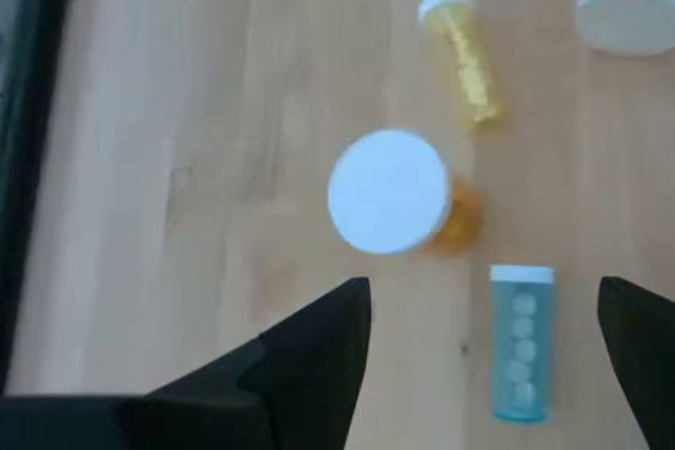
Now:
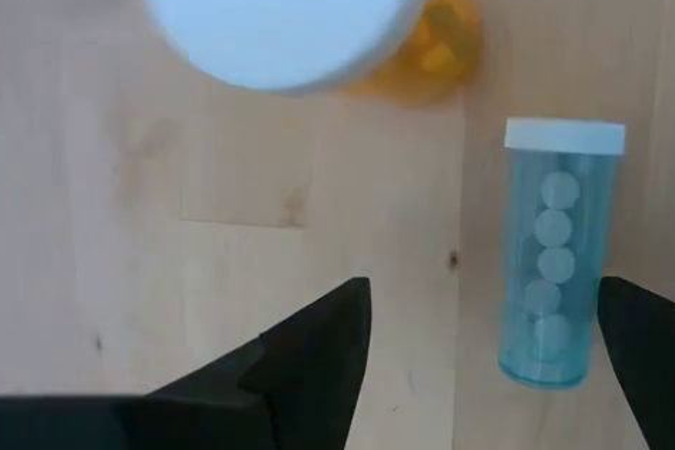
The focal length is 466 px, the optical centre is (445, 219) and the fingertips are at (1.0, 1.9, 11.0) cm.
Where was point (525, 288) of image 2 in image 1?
[508, 365]
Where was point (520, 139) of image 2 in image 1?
[499, 276]
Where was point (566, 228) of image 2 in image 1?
[530, 327]
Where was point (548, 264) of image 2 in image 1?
[521, 350]
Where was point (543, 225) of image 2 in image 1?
[517, 326]
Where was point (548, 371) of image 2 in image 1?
[523, 413]
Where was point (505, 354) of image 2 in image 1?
[496, 406]
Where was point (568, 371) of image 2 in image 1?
[534, 414]
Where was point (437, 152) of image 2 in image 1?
[454, 284]
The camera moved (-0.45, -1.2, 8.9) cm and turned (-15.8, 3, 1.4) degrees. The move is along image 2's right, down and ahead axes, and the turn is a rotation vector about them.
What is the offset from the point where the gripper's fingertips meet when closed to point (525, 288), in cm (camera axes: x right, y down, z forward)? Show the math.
Match in image 1: (508, 365)
Lens distortion: small
Corrected for the turn = (508, 365) rotated by (15.8, -3, -1.4) degrees = (483, 230)
Disparity in y = 230 − 288 = -58 px
Pixels from centre = 230 − 219 = 11 px
Depth = (focal length × move down − pixels from centre × move ahead) / disparity = (466 × (-1.2) − 11 × 8.9) / (-58) = (-559.2 − 97.9) / (-58) = -657.1 / (-58) = 11.3 cm
Right of the camera = (x − centre x) × depth / focal length = (525 − 445) × 11.3 / 466 = 1.9 cm
Down from the camera = (y − centre y) × depth / focal length = (288 − 219) × 11.3 / 466 = 1.7 cm
From the fingertips = (right, down, depth) − fingertips = (1.9, 1.7, 11.3) − (1.0, 1.9, 11.0) = (0.9, -0.2, 0.3) cm
If I closed now, would that point be between the fingertips? yes
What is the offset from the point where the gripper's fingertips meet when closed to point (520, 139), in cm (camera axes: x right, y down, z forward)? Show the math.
Match in image 1: (499, 276)
Lens distortion: small
Corrected for the turn = (499, 276) rotated by (15.8, -3, -1.4) degrees = (474, 146)
Disparity in x = 474 − 520 = -46 px
Pixels from centre = 474 − 445 = 29 px
Depth = (focal length × move right − pixels from centre × move ahead) / disparity = (466 × (-0.45) − 29 × 8.9) / (-46) = (-209.7 − 258.1) / (-46) = -467.8 / (-46) = 10.2 cm
Right of the camera = (x − centre x) × depth / focal length = (520 − 445) × 10.2 / 466 = 1.6 cm
Down from the camera = (y − centre y) × depth / focal length = (139 − 219) × 10.2 / 466 = -1.8 cm
From the fingertips = (right, down, depth) − fingertips = (1.6, -1.8, 10.2) − (1.0, 1.9, 11.0) = (0.6, -3.7, -0.8) cm
If I closed now, would that point be between the fingertips? no
